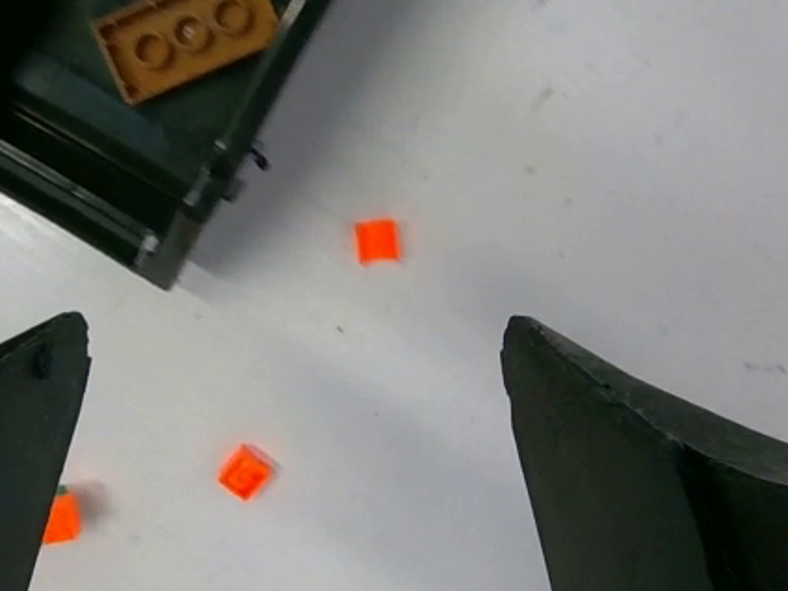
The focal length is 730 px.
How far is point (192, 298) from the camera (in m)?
0.298
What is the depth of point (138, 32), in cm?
26.9
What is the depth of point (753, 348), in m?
0.304
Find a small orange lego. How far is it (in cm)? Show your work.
Location: (248, 471)
Endpoints: (229, 488), (263, 454)
Span in the image = √((263 - 229)² + (488 - 454)²) = 48 px
Physical span ≈ 2.0 cm
Depth = focal length · physical span / span in the image = 730 · 2.0 / 48 = 30.4 cm
